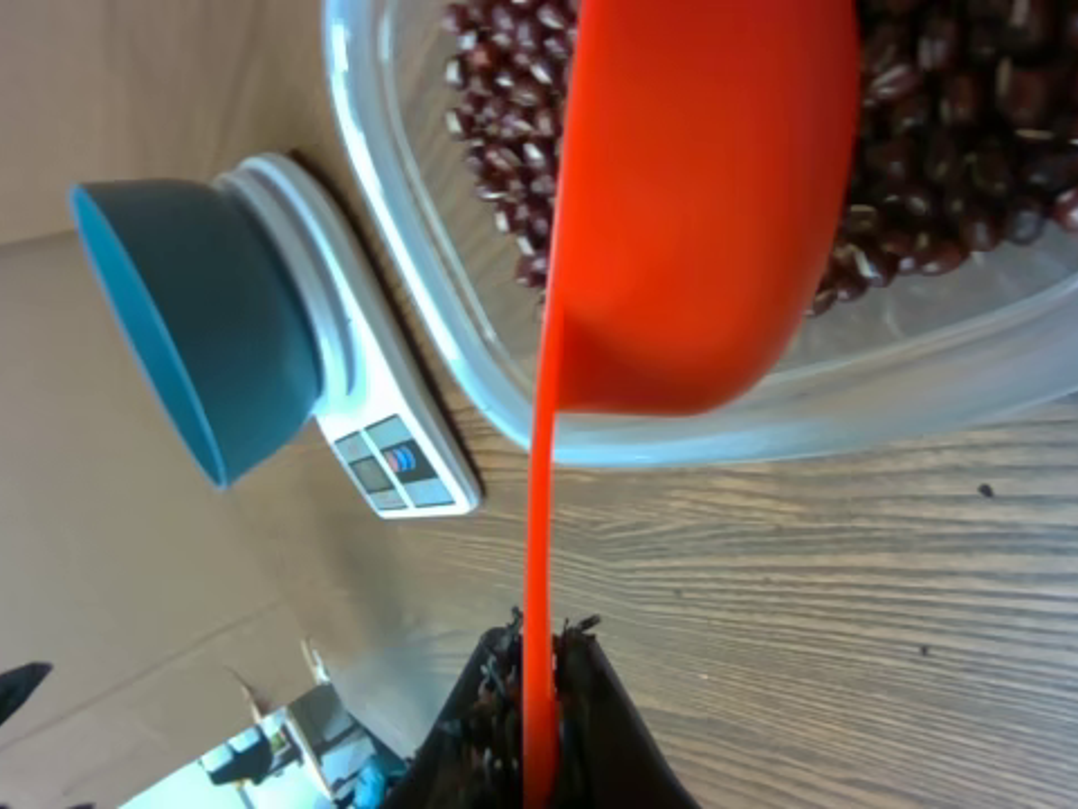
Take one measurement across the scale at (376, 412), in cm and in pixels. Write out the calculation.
True span ≈ 21.4 cm
Edge pixels: (249, 157), (428, 515)
Span in the image = sqrt((428 - 249)^2 + (515 - 157)^2) = 400 px
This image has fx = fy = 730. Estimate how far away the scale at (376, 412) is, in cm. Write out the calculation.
Distance from the camera = focal length * true span / span in the image = 730 * 21.4 / 400 = 39.1 cm
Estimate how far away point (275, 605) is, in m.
1.141
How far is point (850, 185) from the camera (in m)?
0.123
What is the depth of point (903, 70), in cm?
11.0
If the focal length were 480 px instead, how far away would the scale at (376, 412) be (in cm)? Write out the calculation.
Distance from the camera = focal length * true span / span in the image = 480 * 21.4 / 400 = 25.7 cm
